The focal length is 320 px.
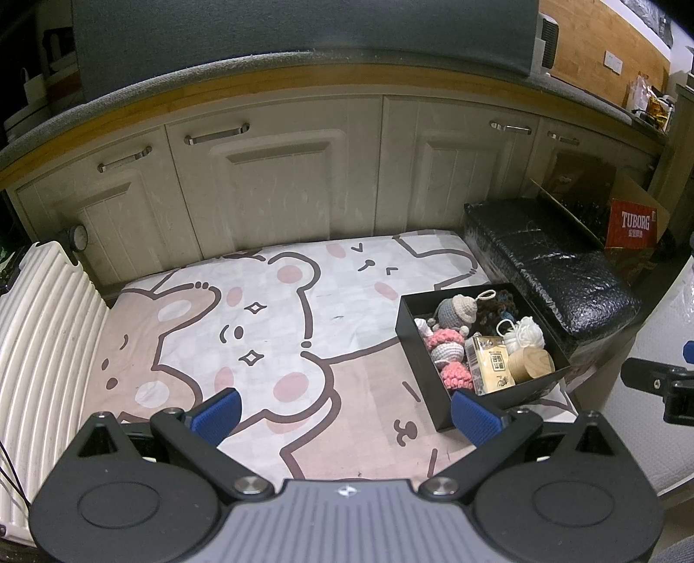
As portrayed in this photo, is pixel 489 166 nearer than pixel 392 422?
No

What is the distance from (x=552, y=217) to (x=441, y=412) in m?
0.52

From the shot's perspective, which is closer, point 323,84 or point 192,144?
point 323,84

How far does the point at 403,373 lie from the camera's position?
1.427ft

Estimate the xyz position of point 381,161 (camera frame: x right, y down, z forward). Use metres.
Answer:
(0.063, -0.277, 0.534)

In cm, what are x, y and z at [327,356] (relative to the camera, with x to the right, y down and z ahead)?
(-2.6, 5.8, 45.3)

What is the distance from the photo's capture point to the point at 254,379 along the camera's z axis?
42.6 centimetres

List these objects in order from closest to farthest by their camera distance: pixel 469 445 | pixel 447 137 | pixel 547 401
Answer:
pixel 469 445 → pixel 547 401 → pixel 447 137

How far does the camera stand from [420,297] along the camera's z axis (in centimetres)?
45.1

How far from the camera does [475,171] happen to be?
1.907 ft

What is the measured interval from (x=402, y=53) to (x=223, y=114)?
0.29m

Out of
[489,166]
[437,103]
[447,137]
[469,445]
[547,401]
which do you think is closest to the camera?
[469,445]

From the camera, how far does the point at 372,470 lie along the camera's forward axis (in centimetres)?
34.2

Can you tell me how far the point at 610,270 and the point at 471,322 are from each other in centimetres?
36.1

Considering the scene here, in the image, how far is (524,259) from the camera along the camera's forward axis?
499 mm

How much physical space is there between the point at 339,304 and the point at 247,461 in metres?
0.28

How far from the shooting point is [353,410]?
39.6cm

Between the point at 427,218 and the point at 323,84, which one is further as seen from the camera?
the point at 427,218

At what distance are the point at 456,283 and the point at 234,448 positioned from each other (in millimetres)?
456

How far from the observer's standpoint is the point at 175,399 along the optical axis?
1.312ft

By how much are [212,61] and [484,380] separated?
544mm

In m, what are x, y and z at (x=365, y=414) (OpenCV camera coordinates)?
(0.023, 0.124, 0.392)

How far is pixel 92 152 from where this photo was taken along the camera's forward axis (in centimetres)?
35.8
